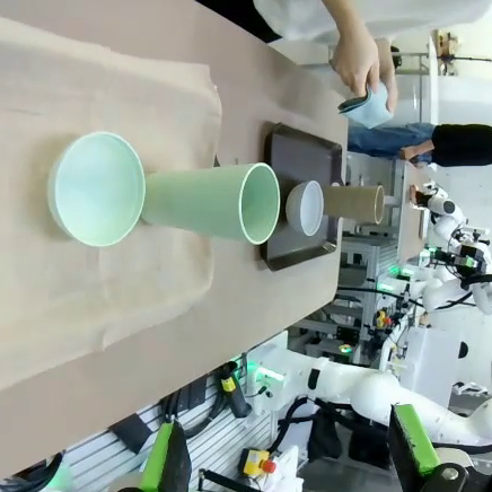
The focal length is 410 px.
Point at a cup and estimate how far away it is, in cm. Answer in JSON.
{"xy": [231, 202], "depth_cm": 42.6}
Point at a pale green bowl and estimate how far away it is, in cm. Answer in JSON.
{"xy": [96, 196], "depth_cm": 43.2}
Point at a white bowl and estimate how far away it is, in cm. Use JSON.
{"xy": [304, 205], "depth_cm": 90.0}
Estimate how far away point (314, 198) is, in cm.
93.0
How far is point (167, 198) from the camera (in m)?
0.475
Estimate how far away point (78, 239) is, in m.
0.406
